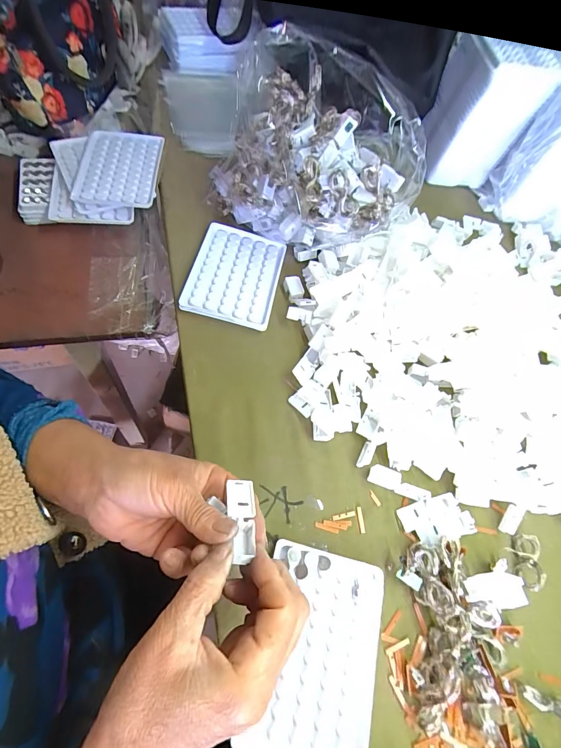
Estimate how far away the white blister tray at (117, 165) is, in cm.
45.1
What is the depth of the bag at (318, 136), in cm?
40.2
